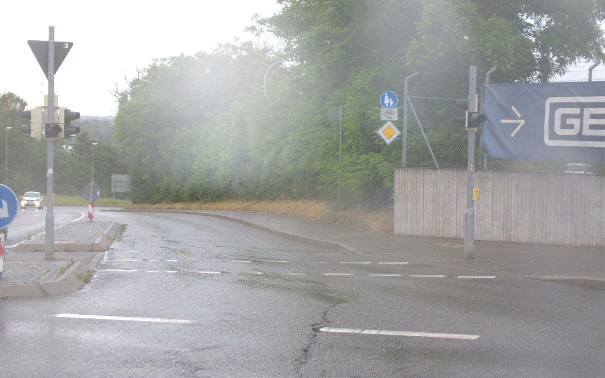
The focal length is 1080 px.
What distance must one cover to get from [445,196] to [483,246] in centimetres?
199

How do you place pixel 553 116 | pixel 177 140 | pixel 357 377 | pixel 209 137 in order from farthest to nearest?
pixel 177 140 > pixel 209 137 > pixel 553 116 > pixel 357 377

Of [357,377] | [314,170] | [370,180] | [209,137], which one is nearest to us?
[357,377]

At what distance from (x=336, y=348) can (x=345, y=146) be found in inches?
1084

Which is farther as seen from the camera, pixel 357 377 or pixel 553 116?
pixel 553 116

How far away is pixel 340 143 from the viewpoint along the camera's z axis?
37.0 m

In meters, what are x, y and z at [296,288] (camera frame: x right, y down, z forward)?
(-0.05, 1.37, 14.47)

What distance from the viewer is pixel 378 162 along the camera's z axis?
2912 cm

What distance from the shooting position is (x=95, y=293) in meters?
14.2

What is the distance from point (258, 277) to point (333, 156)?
22.5 meters

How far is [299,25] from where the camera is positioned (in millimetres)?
41164

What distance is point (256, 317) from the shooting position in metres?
11.5

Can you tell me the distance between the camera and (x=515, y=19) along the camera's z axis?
2632 cm

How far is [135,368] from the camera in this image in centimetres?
853

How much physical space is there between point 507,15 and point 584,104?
6.44m

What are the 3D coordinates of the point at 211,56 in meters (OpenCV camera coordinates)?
(-6.51, -9.35, 78.83)

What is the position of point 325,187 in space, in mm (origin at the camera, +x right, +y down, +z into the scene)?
(923, 76, 39745)

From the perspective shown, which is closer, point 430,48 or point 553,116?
point 553,116

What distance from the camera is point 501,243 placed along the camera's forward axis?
71.7 feet

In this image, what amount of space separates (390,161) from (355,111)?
644 cm

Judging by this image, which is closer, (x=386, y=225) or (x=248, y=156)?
(x=386, y=225)

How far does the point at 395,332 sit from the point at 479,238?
8.07 m

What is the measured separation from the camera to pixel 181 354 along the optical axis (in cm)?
920
